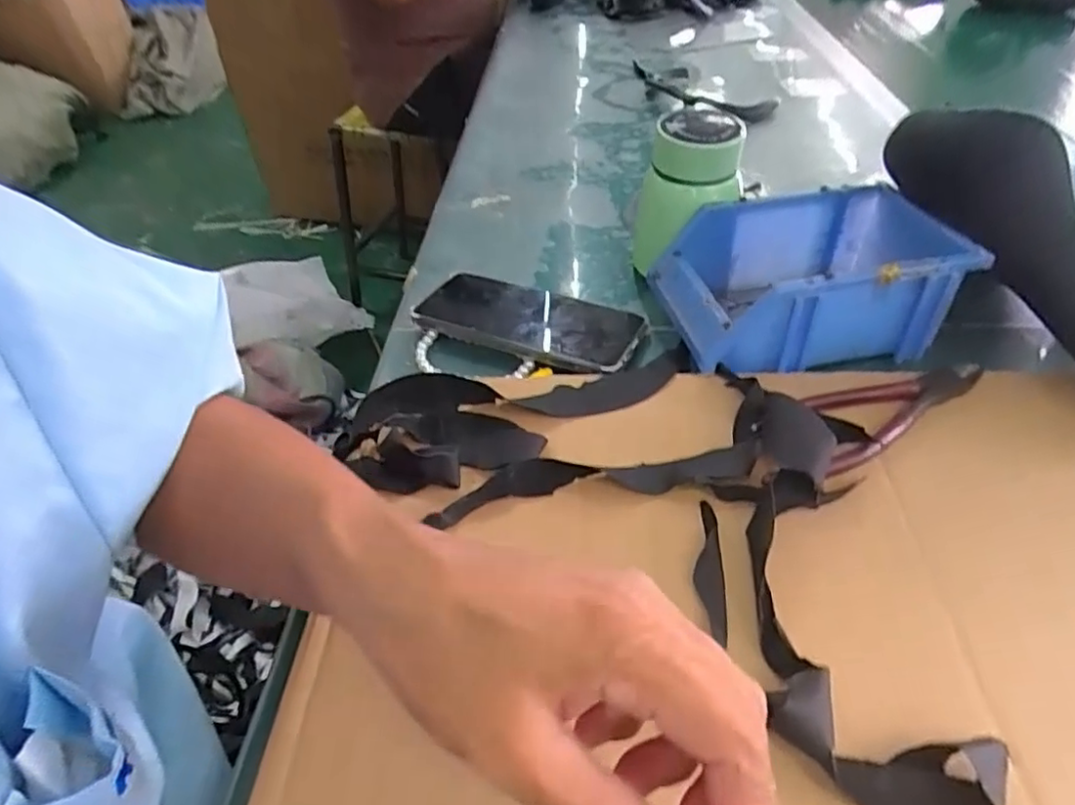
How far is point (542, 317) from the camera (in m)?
0.453
